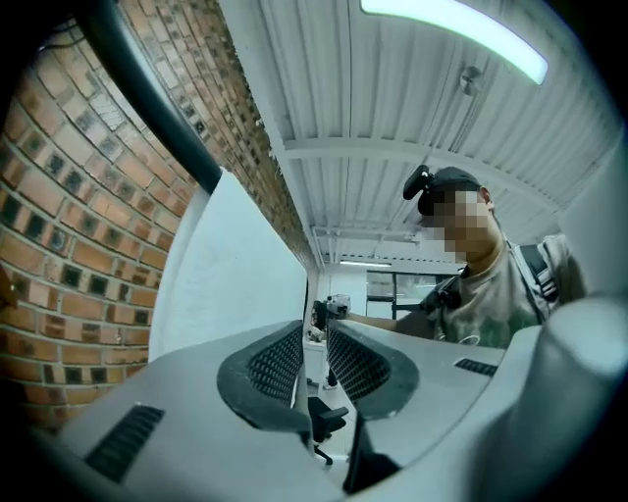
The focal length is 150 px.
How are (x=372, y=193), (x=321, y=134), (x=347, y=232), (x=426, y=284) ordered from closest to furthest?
(x=321, y=134), (x=372, y=193), (x=347, y=232), (x=426, y=284)

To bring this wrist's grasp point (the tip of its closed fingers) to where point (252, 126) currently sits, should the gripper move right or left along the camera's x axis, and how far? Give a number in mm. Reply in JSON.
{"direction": "left", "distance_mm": 359}

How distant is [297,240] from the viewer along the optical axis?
1848mm

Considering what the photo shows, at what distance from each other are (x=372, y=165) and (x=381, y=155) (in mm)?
331

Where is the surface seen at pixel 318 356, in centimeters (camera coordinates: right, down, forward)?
(8.7, 165.7, 200.4)

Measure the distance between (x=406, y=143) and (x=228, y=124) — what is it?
1476mm

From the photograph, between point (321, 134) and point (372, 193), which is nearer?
point (321, 134)

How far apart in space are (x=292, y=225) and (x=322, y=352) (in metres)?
1.946

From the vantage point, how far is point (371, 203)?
80.76 inches

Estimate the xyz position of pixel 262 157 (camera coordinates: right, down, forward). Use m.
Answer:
(-0.330, -0.608, 0.852)

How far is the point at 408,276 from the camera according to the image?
407.3 cm

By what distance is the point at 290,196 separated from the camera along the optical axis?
1.461m

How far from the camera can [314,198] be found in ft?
6.965

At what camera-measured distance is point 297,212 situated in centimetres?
173.9

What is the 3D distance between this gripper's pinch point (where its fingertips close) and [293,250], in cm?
162.7

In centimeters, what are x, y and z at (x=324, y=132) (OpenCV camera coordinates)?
(10.9, -111.3, 118.8)

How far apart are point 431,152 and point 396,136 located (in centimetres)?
35.0

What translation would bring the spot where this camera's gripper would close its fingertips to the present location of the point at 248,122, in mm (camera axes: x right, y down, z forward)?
(-366, -769, 525)

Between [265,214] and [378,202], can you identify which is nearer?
[265,214]

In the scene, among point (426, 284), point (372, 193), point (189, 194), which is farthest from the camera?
point (426, 284)

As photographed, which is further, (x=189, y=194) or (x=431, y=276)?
(x=431, y=276)

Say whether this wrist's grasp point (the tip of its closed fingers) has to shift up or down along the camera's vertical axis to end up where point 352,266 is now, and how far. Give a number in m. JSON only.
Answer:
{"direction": "down", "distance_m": 0.425}

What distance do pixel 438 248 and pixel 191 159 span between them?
4.392 m

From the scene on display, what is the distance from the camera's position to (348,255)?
13.515ft

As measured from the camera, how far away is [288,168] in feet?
4.341

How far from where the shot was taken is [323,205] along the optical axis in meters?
2.253

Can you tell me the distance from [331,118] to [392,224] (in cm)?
193.3
